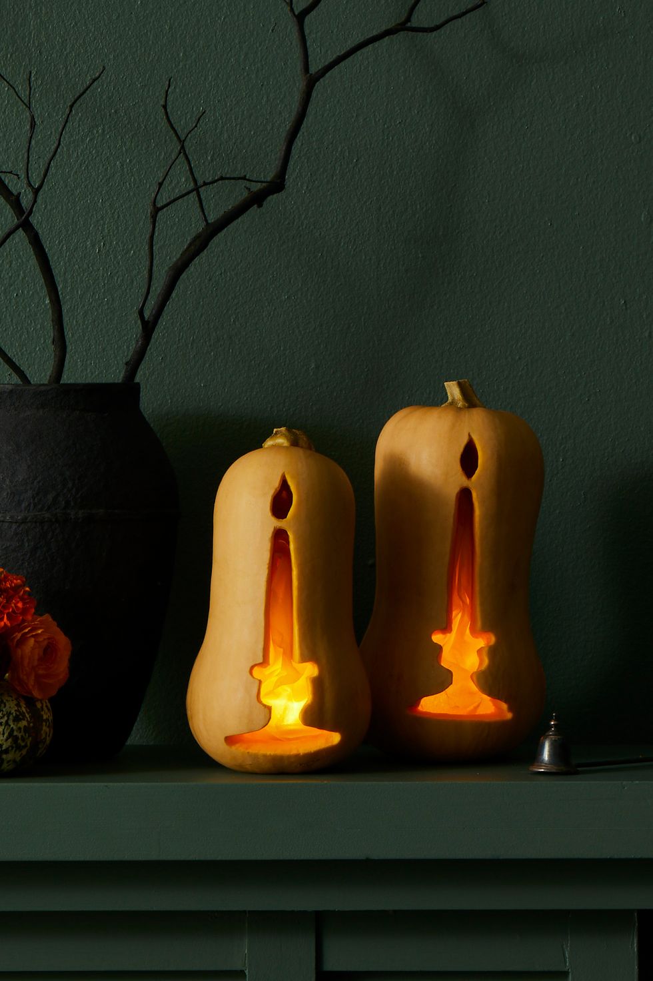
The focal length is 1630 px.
Q1. To grasp the tall carved squash located at [455, 581], what opening width is needed? Answer in metres. Use a full sentence.
A1. Measured across, the tall carved squash located at [455, 581] comes to 0.103 m.

Q2. In the real world, how long is the tall carved squash located at [455, 581]? Answer in metres. Use a full sentence.
A2. The longest side of the tall carved squash located at [455, 581] is approximately 0.264 m.

Q3. If you measured straight from the tall carved squash located at [455, 581] to the shorter carved squash located at [280, 617] with a ruler, what would you get? Answer in metres. Use a full sentence.
A3. The segment joining the tall carved squash located at [455, 581] and the shorter carved squash located at [280, 617] has a length of 0.131 m.

Q4. What's your best estimate of how long the shorter carved squash located at [280, 617] is? Answer in metres. Use a full sentence.
A4. Taking its longest dimension, the shorter carved squash located at [280, 617] measures about 0.231 m.

